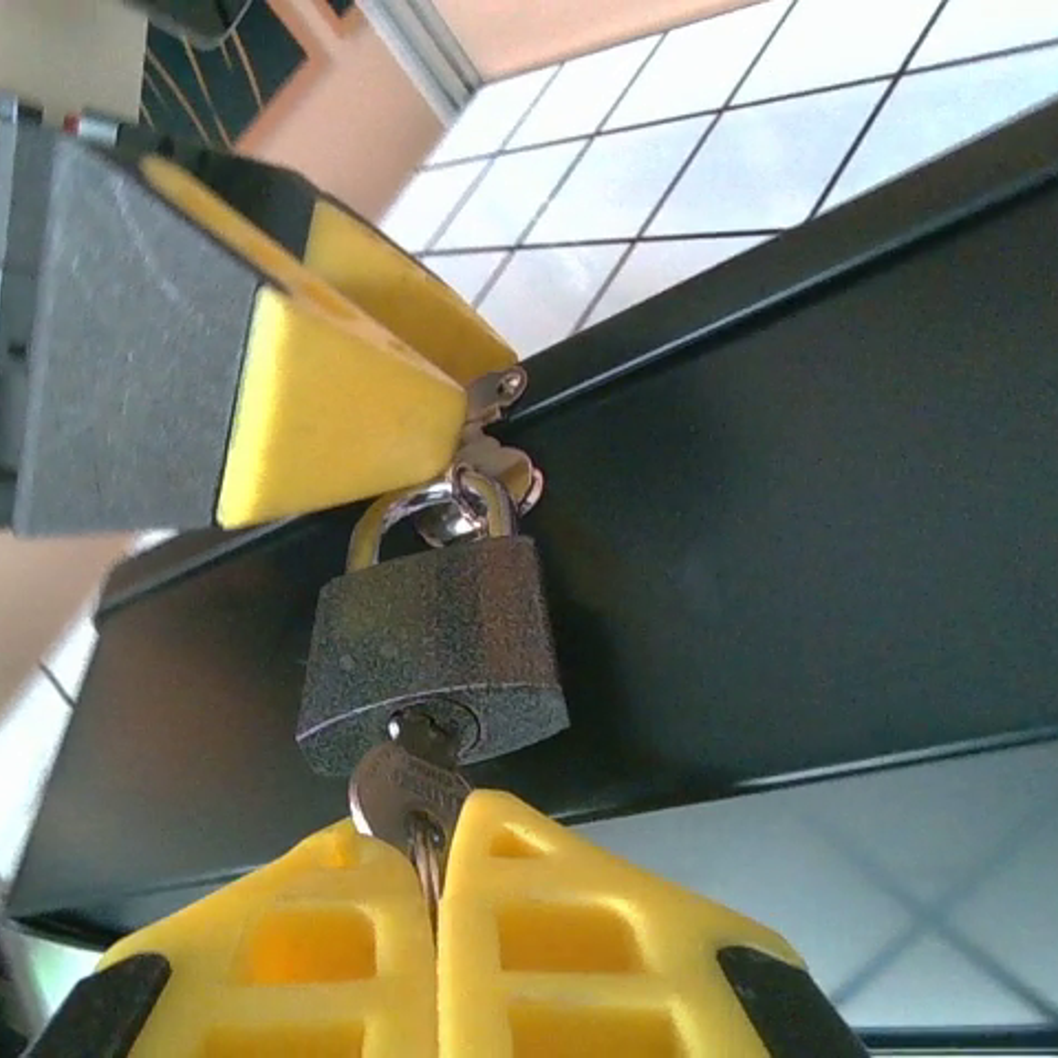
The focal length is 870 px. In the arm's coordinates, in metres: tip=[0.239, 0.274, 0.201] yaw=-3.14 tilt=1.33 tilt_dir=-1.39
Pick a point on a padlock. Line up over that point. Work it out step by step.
Padlock: at (444, 633)
Going straight down, the gripper lands at: (435, 859)
Offset right in the picture ≈ 0.005 m
Offset up in the picture ≈ 0.025 m
Picture right, in the arm's axes = (cos(yaw), sin(yaw)) = (cos(-3.14), sin(-3.14)) = (-1.000, -0.002)
Picture up, in the arm's axes = (-sin(yaw), cos(yaw)) = (0.002, -1.000)
Move = offset right · picture right + offset up · picture up = 0.005 · (-1.000, -0.002) + 0.025 · (0.002, -1.000) = (-0.005, -0.025) m
Target = tip + move = (0.239, 0.274) + (-0.005, -0.025) = (0.234, 0.249) m
Distance to move = √((-0.005)² + (-0.025)²) = 0.025 m
Lined up already (within 0.02 m)? 0.025 ≥ 0.02, so no
